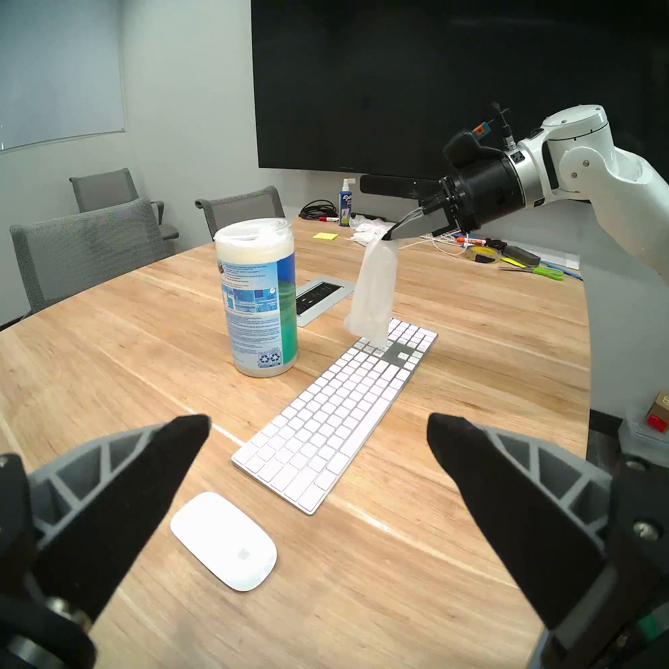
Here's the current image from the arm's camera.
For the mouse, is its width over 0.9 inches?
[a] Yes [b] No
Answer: [a] Yes
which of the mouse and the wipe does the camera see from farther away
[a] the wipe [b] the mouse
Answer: [a] the wipe
